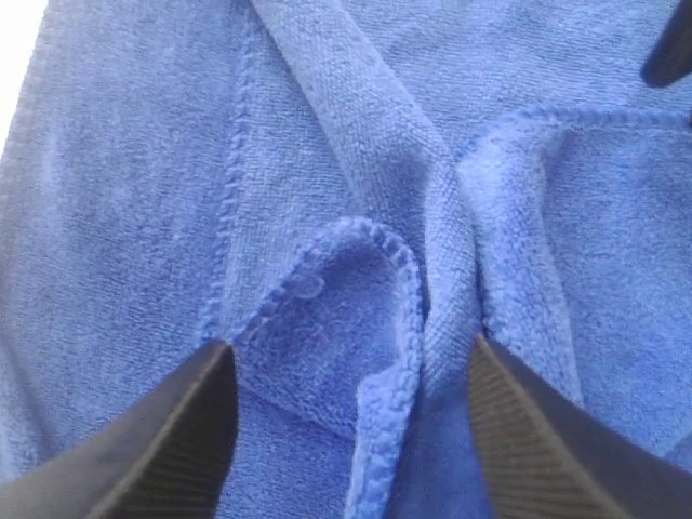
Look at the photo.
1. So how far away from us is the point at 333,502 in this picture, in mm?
About 154 mm from the camera.
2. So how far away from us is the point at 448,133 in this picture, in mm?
About 165 mm from the camera.
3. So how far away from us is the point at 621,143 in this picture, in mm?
About 167 mm from the camera.
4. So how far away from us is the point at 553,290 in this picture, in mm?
About 147 mm from the camera.
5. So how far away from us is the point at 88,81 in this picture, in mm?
About 161 mm from the camera.
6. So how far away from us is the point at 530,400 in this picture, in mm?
About 88 mm from the camera.
